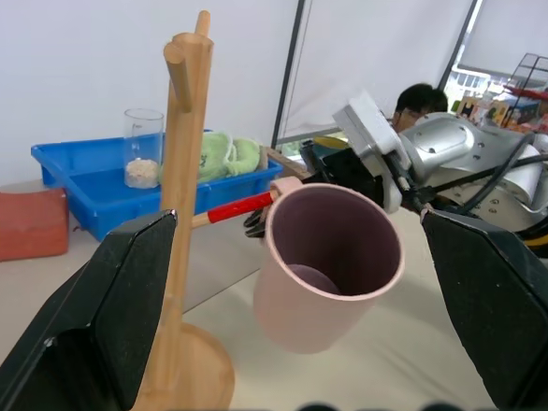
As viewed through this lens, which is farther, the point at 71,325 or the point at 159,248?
the point at 159,248

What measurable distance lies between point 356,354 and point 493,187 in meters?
0.22

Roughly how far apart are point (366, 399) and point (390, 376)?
0.04 m

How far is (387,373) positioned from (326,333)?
0.632 ft

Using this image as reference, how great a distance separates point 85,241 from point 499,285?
1.667 ft

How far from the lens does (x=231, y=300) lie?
437mm

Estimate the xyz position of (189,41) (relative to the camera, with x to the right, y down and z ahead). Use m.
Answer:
(-0.044, -0.085, 0.189)

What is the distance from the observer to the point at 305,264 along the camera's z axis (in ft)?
0.94

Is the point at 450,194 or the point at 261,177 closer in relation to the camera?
the point at 450,194

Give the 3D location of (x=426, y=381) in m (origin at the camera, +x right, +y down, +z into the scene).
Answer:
(0.155, 0.180, 0.375)

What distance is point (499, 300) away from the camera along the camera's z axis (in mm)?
71

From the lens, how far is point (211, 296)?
17.29 inches

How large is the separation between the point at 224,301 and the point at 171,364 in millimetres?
130

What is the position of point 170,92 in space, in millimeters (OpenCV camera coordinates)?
(-56, -62, 201)

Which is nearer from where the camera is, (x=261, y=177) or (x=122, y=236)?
(x=122, y=236)

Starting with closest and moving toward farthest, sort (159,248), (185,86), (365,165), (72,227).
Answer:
(159,248) < (185,86) < (365,165) < (72,227)

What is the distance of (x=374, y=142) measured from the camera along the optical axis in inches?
10.43

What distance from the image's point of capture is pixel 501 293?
7.0 cm

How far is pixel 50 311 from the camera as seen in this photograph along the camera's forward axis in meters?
0.06

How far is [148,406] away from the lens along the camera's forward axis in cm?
30.0

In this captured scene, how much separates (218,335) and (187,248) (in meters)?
0.17

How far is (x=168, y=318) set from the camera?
0.914ft

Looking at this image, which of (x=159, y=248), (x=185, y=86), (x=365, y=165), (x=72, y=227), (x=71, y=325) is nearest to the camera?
(x=71, y=325)
